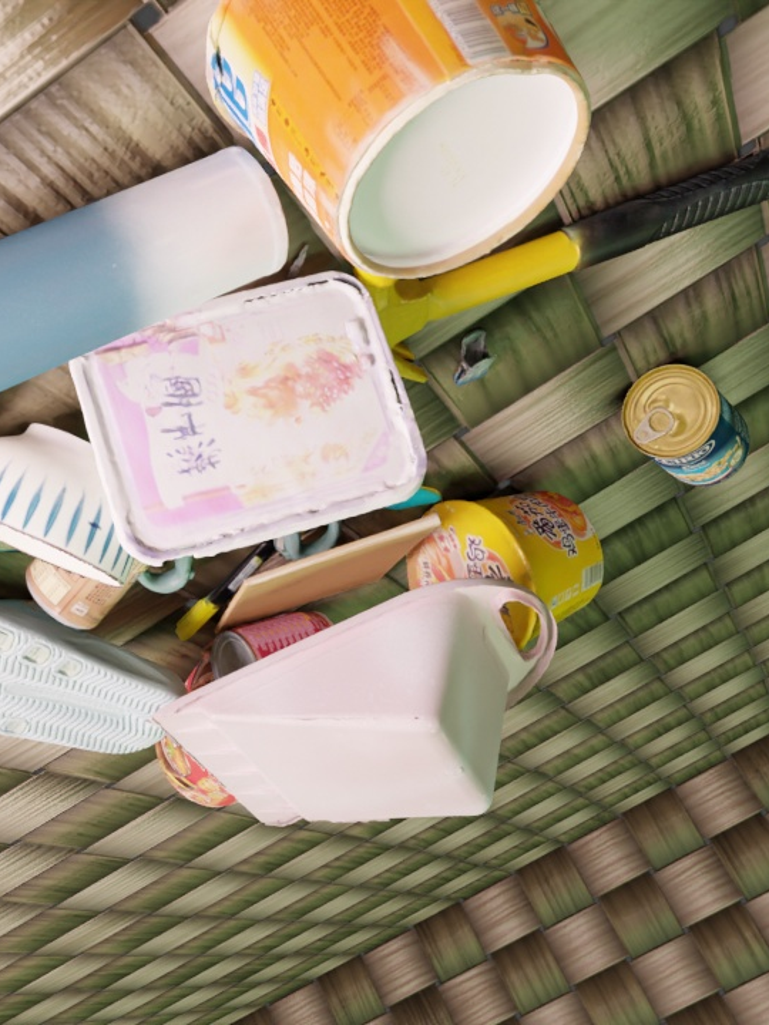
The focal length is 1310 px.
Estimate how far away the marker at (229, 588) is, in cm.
102.9
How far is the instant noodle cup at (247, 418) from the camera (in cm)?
72.7
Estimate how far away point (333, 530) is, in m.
0.974
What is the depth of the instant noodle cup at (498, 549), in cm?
108.5
